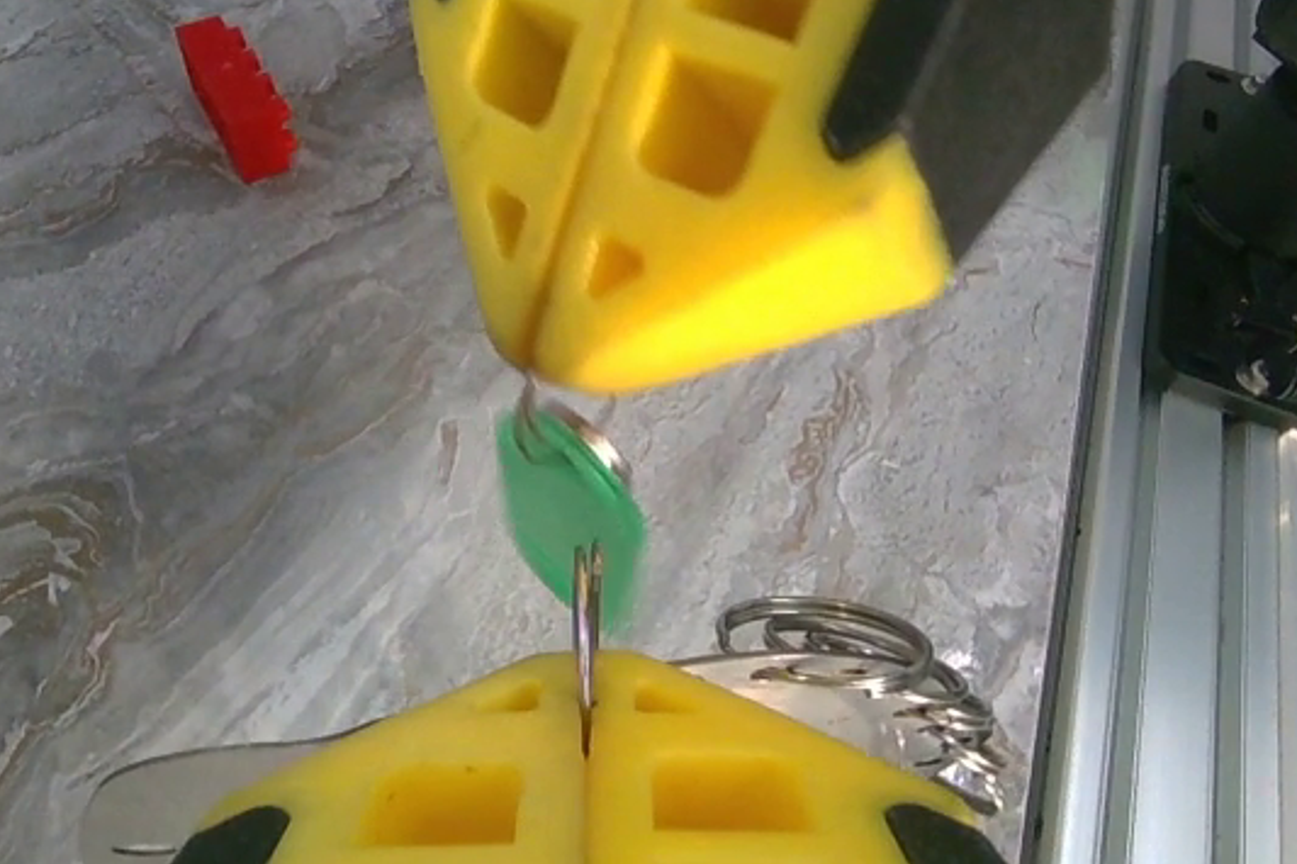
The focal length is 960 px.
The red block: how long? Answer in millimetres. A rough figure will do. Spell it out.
Sixty-nine millimetres
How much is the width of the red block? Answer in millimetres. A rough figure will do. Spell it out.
Twenty-six millimetres
